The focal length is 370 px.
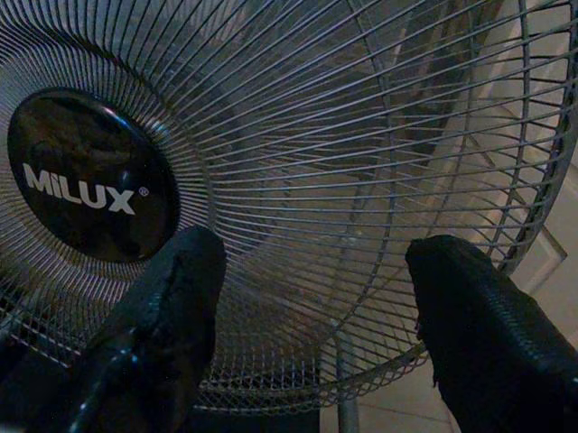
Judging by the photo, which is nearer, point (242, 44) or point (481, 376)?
point (481, 376)

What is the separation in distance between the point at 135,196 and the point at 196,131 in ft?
0.14

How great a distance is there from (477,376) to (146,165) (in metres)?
0.14

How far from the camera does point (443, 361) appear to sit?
0.08 metres

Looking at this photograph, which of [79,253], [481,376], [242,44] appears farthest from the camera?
[79,253]

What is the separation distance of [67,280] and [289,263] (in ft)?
0.46

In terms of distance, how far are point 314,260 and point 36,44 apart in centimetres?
16.1

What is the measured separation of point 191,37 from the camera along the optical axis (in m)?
0.14

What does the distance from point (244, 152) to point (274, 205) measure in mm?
34

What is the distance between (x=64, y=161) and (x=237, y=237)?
8.6 centimetres

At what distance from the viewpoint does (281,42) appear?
13.3cm

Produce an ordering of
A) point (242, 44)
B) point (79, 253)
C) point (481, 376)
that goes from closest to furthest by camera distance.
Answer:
point (481, 376), point (242, 44), point (79, 253)

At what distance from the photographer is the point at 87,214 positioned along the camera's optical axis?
0.579 ft

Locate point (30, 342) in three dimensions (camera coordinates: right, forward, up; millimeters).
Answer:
(-175, 247, -88)

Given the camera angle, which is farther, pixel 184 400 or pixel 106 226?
pixel 106 226

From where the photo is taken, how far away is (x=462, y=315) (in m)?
0.07

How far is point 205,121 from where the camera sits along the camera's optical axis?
0.499 ft

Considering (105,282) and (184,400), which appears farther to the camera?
(105,282)

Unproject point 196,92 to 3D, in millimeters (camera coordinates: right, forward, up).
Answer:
(-38, 151, 50)

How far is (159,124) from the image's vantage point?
0.512ft

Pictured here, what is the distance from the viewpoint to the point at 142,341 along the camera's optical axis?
0.189ft

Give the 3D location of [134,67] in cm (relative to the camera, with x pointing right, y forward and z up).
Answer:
(-6.4, 14.9, 6.0)

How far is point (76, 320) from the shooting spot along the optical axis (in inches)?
9.30
